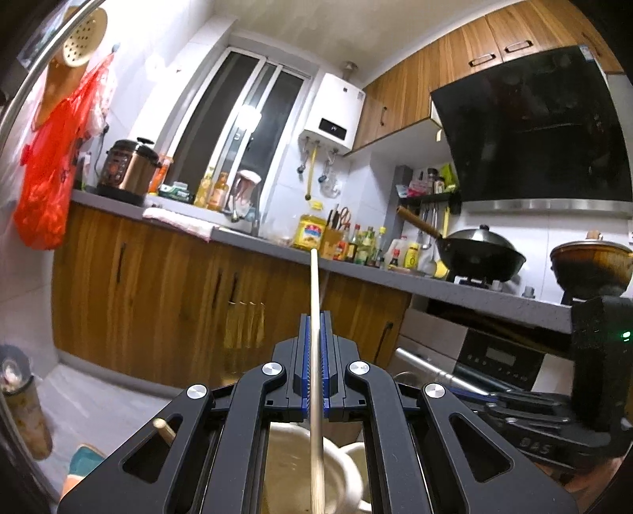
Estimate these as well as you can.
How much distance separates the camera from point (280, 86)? 1539 mm.
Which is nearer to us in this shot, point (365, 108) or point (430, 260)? Point (430, 260).
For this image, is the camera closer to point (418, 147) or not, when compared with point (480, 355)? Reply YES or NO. NO.
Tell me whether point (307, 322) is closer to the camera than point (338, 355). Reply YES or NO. NO.
